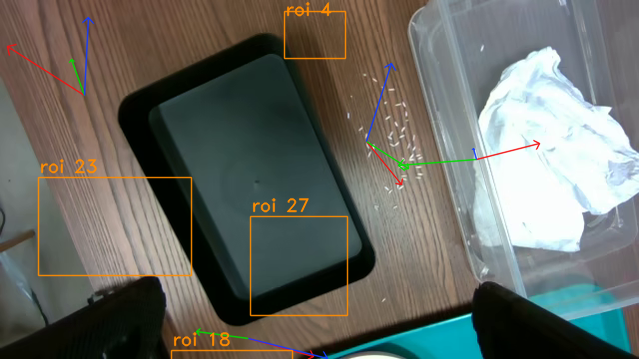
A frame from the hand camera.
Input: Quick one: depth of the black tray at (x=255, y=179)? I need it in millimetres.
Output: 371 mm
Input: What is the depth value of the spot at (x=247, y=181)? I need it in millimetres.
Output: 372 mm
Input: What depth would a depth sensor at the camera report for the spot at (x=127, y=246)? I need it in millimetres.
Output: 387 mm
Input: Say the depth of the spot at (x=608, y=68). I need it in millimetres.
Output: 345 mm
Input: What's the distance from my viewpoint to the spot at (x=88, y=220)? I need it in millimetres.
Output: 382 mm
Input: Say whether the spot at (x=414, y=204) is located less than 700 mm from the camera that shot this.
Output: Yes
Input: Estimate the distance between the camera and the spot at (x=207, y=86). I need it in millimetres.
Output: 355 mm
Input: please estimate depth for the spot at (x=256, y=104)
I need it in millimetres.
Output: 358 mm
